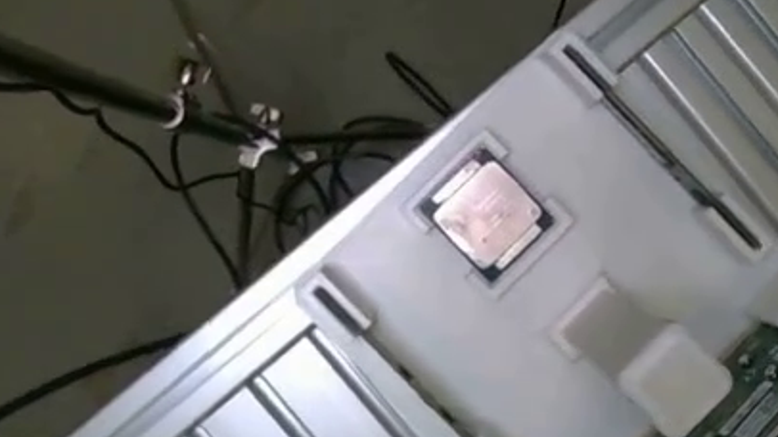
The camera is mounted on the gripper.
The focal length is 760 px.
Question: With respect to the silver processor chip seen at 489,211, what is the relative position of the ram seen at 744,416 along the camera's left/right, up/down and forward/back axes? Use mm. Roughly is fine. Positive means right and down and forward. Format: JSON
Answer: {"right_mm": 108, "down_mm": 88, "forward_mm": -43}

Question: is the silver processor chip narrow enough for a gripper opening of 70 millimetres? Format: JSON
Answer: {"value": true}

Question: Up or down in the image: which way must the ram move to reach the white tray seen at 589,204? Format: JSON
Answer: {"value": "up"}

